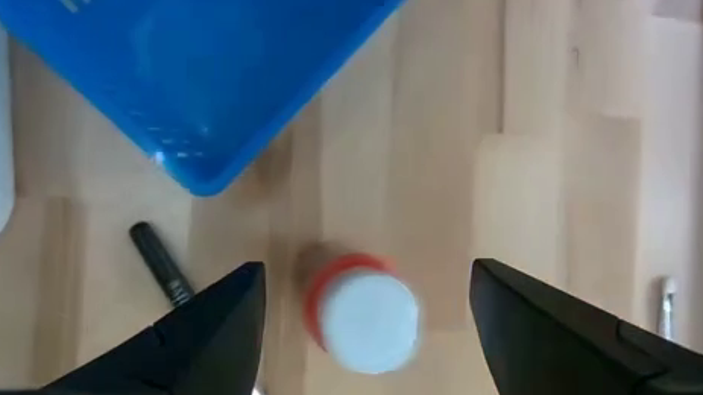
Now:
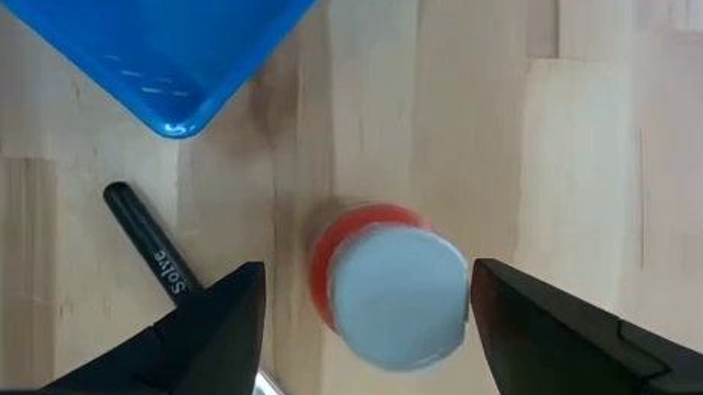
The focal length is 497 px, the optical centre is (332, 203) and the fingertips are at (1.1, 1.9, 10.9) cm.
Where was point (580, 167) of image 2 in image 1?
[520, 226]
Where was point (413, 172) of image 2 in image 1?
[385, 226]
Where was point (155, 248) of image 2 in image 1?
[170, 278]
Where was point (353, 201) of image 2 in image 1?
[335, 248]
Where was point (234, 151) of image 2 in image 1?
[239, 201]
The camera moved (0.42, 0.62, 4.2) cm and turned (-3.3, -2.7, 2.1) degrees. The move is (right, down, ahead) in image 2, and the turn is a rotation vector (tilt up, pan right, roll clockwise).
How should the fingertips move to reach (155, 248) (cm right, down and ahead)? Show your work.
Same point in image 1: (170, 278)
Lens distortion: small
Corrected for the turn = (170, 278) rotated by (3.3, 2.7, -2.1) degrees = (199, 253)
Shift in x = 199 - 155 = 44 px
Pixels from centre = 199 - 332 = -133 px
Depth = (focal length * move right - pixels from centre * move ahead) / shift = (497 * 0.42 - (-133) * 4.2) / 44 = (208.74 - (-558.6)) / 44 = 767.34 / 44 = 17.4 cm
Right of the camera = (x - centre x) * depth / focal length = (155 - 332) * 17.4 / 497 = -6.2 cm
Down from the camera = (y - centre y) * depth / focal length = (248 - 203) * 17.4 / 497 = 1.6 cm
Offset = (right, down, depth) - fingertips = (-6.2, 1.6, 17.4) - (1.1, 1.9, 10.9) = (-7.3, -0.3, 6.5) cm
Between the fingers? no
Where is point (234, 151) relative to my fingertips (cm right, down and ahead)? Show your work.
Same point in image 1: (239, 201)
Lens distortion: small
Corrected for the turn = (239, 201) rotated by (3.3, 2.7, -2.1) degrees = (262, 175)
Shift in x = 262 - 234 = 28 px
Pixels from centre = 262 - 332 = -70 px
Depth = (focal length * move right - pixels from centre * move ahead) / shift = (497 * 0.42 - (-70) * 4.2) / 28 = (208.74 - (-294)) / 28 = 502.74 / 28 = 18.0 cm
Right of the camera = (x - centre x) * depth / focal length = (234 - 332) * 18.0 / 497 = -3.5 cm
Down from the camera = (y - centre y) * depth / focal length = (151 - 203) * 18.0 / 497 = -1.9 cm
Offset = (right, down, depth) - fingertips = (-3.5, -1.9, 18.0) - (1.1, 1.9, 10.9) = (-4.6, -3.8, 7.1) cm
Between the fingers? no
